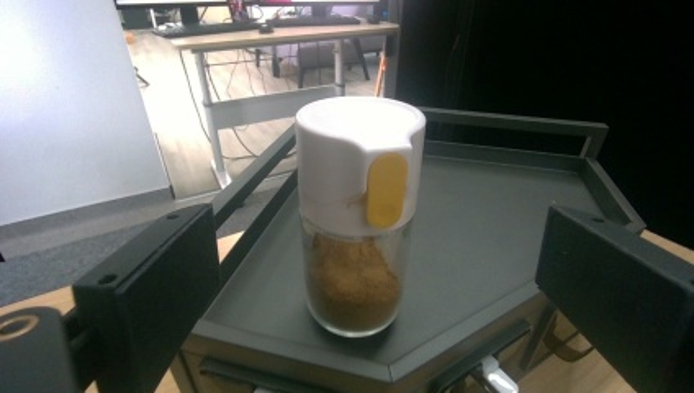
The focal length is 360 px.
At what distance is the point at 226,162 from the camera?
2099 millimetres

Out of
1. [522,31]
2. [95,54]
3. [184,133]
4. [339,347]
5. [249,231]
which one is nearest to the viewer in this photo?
[339,347]

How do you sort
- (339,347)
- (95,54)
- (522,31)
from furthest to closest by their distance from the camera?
(95,54) → (522,31) → (339,347)

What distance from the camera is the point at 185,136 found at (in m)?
2.464

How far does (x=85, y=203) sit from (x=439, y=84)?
1.644 metres

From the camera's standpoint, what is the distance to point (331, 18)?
1.731 meters

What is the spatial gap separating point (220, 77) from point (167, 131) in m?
0.725

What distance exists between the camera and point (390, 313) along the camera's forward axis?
7.49 inches

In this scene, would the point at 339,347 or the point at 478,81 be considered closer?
the point at 339,347

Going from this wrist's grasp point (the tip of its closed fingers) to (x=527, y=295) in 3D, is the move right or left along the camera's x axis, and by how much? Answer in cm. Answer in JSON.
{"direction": "right", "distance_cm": 9.5}

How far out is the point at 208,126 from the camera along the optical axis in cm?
185.6

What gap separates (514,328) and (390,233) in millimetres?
115

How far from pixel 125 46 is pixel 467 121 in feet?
5.314

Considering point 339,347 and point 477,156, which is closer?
point 339,347

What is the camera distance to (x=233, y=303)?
0.713 ft

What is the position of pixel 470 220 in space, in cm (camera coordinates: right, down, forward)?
(10.2, 1.9, 29.3)

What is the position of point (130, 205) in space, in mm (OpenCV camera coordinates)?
(-1031, 39, 1685)

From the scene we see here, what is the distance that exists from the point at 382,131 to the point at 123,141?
1795 millimetres

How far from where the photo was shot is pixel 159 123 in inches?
106.37

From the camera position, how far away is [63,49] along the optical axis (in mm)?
1358

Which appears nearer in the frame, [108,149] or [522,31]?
[522,31]

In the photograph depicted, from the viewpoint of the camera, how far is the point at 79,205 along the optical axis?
157.7 cm

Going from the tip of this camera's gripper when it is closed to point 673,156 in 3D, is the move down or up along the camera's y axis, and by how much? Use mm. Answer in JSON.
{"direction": "up", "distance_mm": 101}

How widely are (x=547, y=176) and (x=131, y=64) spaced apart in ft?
5.587

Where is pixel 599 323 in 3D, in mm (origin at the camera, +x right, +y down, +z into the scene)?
(55, 27, 76)

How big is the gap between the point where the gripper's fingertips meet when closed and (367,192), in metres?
0.024

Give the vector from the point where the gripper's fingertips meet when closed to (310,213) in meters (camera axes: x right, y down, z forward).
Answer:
(-0.026, 0.000, 0.045)
